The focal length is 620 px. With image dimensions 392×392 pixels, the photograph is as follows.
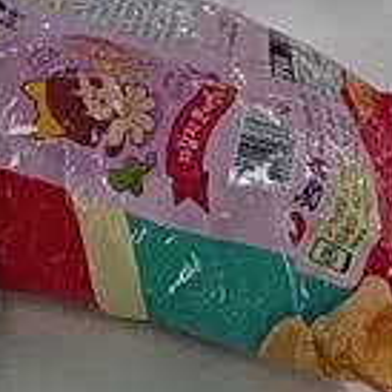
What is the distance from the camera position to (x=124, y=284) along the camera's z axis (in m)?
0.186

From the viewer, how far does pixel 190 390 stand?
0.637 feet

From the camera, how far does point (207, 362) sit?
0.203m

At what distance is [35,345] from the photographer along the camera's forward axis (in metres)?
0.187
